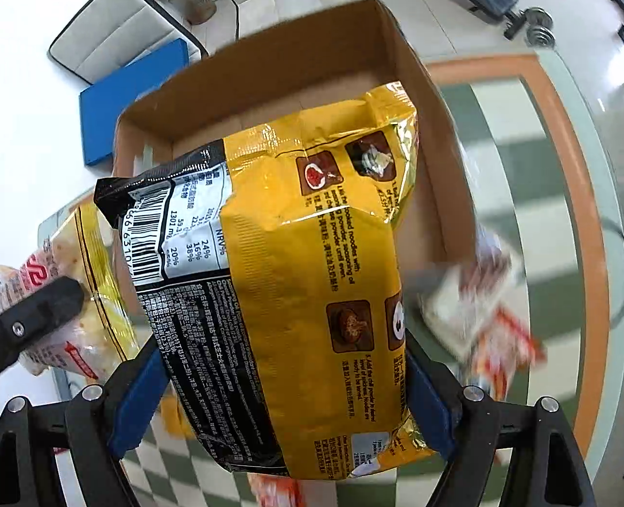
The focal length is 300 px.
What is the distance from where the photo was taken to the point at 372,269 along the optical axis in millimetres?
80

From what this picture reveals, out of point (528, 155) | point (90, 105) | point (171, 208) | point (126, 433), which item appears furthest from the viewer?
point (90, 105)

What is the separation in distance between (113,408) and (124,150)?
362 millimetres

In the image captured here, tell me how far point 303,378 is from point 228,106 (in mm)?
346

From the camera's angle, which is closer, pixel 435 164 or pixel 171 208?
pixel 171 208

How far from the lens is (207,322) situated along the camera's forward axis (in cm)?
8.5

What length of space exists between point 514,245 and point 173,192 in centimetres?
29.2

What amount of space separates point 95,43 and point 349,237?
1068 millimetres

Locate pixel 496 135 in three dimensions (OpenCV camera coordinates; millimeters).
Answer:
(196, -120, 252)

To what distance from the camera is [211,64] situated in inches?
9.91

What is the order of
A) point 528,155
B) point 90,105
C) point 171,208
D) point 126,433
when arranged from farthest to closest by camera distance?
point 90,105, point 528,155, point 171,208, point 126,433

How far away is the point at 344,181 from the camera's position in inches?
3.31

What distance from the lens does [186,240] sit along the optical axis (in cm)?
8.2

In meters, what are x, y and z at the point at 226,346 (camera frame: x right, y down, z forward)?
(-0.026, 0.029, 0.086)

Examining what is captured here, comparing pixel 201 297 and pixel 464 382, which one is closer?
pixel 201 297

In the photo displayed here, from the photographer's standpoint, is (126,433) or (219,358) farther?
(219,358)

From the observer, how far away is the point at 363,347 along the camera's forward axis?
0.277ft

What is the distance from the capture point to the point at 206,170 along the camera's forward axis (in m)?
0.091

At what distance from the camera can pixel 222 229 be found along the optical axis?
0.079 m

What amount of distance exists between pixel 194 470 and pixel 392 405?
44.5 cm

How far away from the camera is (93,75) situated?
2.261 feet

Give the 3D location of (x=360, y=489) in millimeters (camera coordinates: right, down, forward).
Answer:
(68, 286, 278)

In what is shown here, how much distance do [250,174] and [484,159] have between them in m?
0.268
